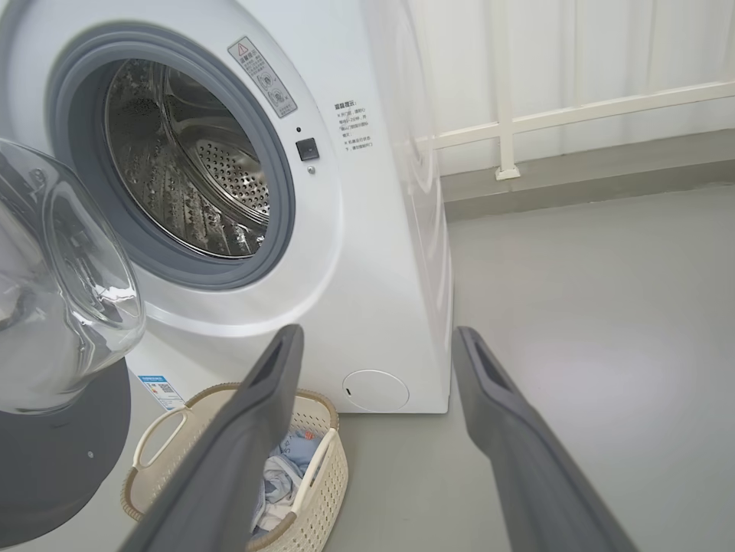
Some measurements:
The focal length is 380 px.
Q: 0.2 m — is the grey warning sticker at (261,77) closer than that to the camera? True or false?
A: false
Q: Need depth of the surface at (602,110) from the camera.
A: about 102.6 cm
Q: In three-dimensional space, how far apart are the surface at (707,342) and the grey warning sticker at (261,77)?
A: about 76.9 cm
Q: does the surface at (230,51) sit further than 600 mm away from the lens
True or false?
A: false
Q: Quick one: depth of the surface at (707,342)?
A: about 60.3 cm
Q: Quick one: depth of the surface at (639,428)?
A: about 51.6 cm
